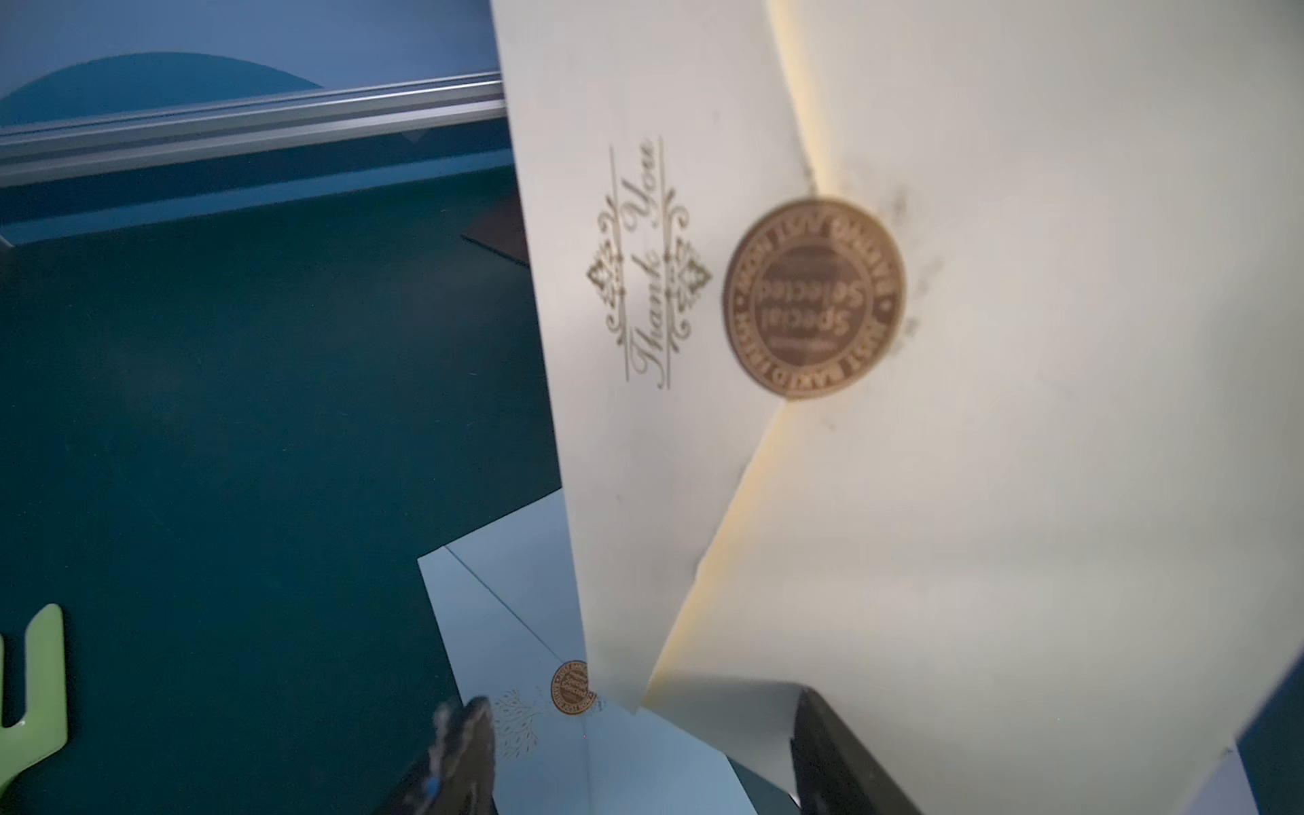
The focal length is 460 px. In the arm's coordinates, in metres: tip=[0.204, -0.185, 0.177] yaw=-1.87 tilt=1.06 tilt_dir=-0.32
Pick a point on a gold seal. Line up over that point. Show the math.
Gold seal: at (817, 276)
Spot straight below the gripper: (641, 709)
Error right in the picture ≈ 0.021 m
Error up in the picture ≈ 0.038 m
Picture right, in the arm's axes = (cos(yaw), sin(yaw)) = (cos(-1.87), sin(-1.87)) = (-0.295, -0.956)
Picture up, in the arm's axes = (-sin(yaw), cos(yaw)) = (0.956, -0.295)
Move = error right × picture right + error up × picture up = 0.021 × (-0.295, -0.956) + 0.038 × (0.956, -0.295) = (0.030, -0.031) m
Goal = tip + move = (0.204, -0.185) + (0.030, -0.031) = (0.234, -0.216) m
Length of the move = √(0.030² + (-0.031)²) = 0.043 m
Lined up before the move (within 0.02 m)? 0.043 ≥ 0.02, so no
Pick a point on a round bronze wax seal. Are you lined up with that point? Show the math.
Round bronze wax seal: at (572, 697)
Spot straight below the gripper: (641, 709)
Error right in the picture ≈ -0.033 m
Error up in the picture ≈ 0.019 m
Picture right, in the arm's axes = (cos(yaw), sin(yaw)) = (cos(-1.87), sin(-1.87)) = (-0.295, -0.956)
Picture up, in the arm's axes = (-sin(yaw), cos(yaw)) = (0.956, -0.295)
Move = error right × picture right + error up × picture up = -0.033 × (-0.295, -0.956) + 0.019 × (0.956, -0.295) = (0.028, 0.026) m
Goal = tip + move = (0.204, -0.185) + (0.028, 0.026) = (0.232, -0.159) m
Length of the move = √(0.028² + 0.026²) = 0.038 m
Lined up (within 0.02 m)? 0.038 ≥ 0.02, so no
